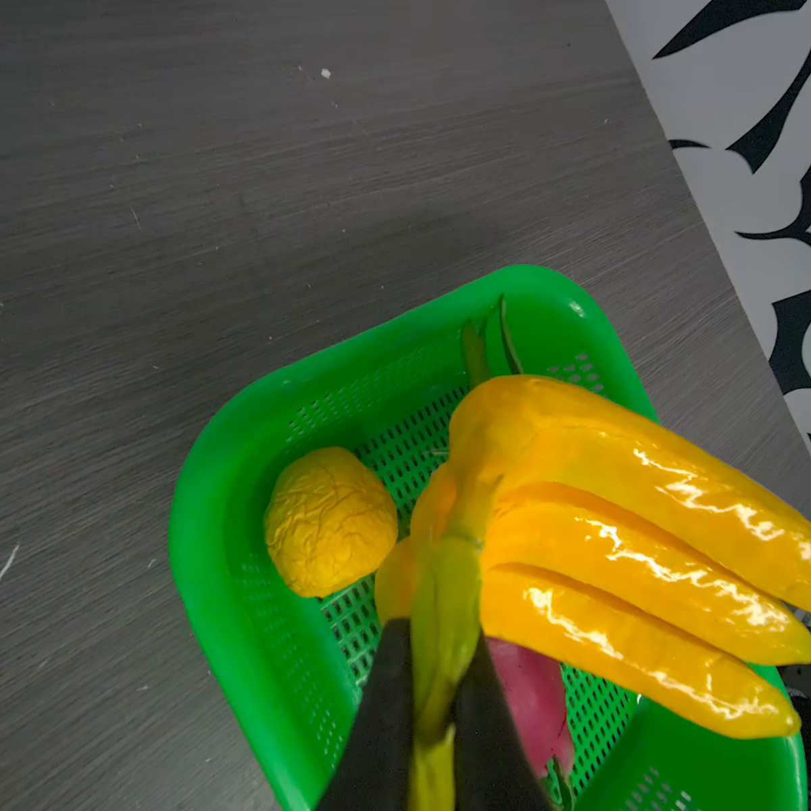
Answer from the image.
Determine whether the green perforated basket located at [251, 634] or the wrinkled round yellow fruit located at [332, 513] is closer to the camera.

The green perforated basket.

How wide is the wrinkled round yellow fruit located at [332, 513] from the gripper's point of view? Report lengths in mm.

About 64 millimeters.

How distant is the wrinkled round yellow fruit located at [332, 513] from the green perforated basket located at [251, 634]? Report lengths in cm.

About 5.9 centimeters.

